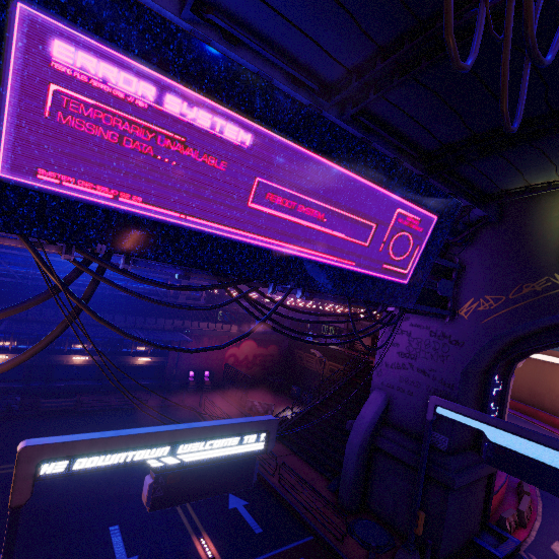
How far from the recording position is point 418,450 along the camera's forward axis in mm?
15285

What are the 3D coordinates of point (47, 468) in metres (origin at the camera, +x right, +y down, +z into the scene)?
(-4.00, 3.25, 5.34)

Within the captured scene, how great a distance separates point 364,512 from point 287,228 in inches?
632

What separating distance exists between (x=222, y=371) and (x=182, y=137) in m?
29.7

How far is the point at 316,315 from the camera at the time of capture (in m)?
12.1

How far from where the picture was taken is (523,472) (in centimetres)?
1067

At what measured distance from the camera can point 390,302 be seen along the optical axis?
40.1 feet

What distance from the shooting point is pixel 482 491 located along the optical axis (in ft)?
52.0

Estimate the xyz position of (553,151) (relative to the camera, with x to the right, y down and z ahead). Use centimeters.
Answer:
(782, -363, 967)

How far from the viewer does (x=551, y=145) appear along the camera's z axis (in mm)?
9388

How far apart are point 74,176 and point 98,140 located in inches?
30.8

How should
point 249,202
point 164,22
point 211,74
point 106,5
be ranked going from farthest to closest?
point 249,202 > point 211,74 > point 164,22 > point 106,5

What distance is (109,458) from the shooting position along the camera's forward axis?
19.4 ft

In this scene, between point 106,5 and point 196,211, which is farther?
point 196,211

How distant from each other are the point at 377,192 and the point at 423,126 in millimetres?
2040

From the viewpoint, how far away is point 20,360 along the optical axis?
21.7ft

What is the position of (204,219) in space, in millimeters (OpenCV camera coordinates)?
(-1721, -1348, 7443)

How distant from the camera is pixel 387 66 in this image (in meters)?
6.88

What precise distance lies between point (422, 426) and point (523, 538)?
862 cm

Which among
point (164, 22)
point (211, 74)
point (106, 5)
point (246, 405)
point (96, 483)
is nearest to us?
point (106, 5)

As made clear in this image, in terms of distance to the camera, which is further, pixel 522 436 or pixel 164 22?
pixel 522 436

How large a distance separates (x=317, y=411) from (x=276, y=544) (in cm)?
1196

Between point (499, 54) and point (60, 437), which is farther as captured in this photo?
point (499, 54)
